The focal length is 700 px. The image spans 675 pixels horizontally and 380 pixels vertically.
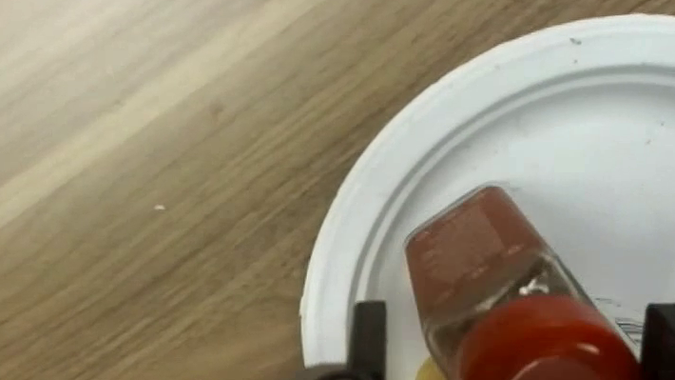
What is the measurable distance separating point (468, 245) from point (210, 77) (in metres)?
0.11

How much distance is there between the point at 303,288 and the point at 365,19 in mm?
100

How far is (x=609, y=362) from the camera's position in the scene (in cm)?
15.3

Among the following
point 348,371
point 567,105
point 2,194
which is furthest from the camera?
point 2,194

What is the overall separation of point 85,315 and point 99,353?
0.02 metres

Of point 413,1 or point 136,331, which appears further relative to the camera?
point 136,331

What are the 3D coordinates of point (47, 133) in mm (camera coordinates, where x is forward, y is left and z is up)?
(258, 102, 19)

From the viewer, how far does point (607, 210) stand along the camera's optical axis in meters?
0.25

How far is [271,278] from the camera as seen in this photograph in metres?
0.27

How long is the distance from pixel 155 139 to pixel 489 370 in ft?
0.50

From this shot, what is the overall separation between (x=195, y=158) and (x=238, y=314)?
6.1cm

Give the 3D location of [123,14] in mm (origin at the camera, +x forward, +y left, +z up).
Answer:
(249, 72, 59)

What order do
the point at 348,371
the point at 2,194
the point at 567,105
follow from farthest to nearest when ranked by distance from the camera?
the point at 2,194 → the point at 567,105 → the point at 348,371

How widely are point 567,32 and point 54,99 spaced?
6.92 inches

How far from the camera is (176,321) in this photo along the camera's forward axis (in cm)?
27.0

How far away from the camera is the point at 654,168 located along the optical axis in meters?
0.25

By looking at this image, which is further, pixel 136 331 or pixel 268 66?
pixel 136 331

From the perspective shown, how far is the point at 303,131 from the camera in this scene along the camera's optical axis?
254mm

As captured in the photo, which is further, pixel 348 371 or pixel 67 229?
pixel 67 229

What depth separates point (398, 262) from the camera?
0.839 ft

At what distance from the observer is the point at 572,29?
0.22 meters

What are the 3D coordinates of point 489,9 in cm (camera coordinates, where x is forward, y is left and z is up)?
(24.3, -5.3, 6.2)

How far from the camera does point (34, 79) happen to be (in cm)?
25.4
